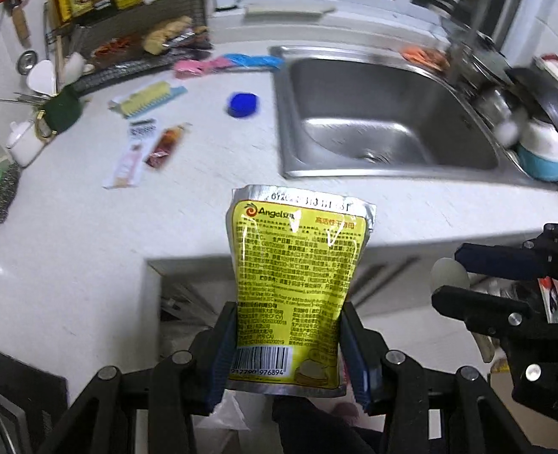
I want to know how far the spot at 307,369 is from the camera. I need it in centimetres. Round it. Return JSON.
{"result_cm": 9}

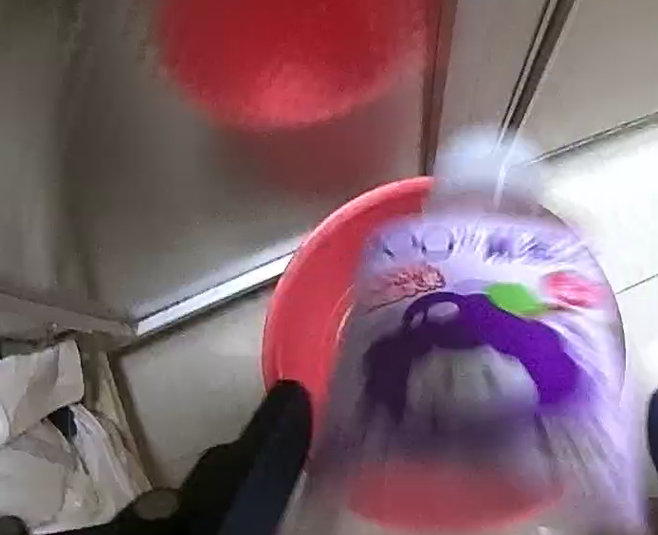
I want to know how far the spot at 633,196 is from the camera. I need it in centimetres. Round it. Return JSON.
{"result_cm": 54}

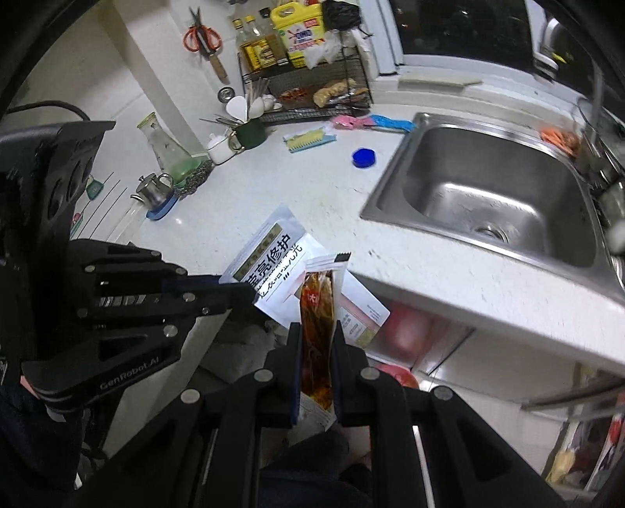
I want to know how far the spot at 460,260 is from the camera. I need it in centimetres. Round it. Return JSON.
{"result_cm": 26}

